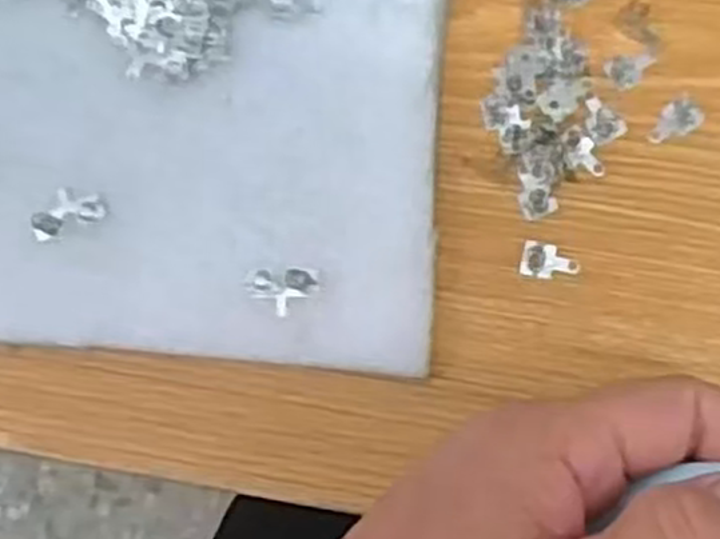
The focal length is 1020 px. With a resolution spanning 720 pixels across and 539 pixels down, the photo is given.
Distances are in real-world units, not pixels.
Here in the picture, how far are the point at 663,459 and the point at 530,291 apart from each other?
0.074m

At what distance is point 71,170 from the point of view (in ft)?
1.017

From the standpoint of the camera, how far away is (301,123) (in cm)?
29.9

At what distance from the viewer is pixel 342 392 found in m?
0.287

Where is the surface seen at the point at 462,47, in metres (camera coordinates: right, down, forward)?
(0.030, -0.064, 0.301)

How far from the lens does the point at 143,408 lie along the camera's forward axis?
29.7 centimetres

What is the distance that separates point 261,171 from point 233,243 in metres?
0.022

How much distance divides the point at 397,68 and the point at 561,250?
0.227 feet

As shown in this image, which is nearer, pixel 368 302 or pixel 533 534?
pixel 533 534

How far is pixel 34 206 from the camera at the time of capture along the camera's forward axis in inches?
12.11

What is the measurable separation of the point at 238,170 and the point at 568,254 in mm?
97

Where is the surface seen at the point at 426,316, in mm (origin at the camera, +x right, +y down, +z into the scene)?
(19, 13, 282)

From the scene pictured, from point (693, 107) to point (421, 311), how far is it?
9.6cm

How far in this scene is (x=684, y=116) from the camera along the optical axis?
0.284 metres

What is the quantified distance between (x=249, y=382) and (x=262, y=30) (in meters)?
0.102

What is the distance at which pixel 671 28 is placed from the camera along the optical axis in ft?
0.958

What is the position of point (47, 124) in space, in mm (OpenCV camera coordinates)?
(-90, -42, 314)

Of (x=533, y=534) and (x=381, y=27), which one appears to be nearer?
(x=533, y=534)

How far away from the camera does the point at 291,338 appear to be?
11.24 inches

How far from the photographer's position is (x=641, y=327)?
0.907ft
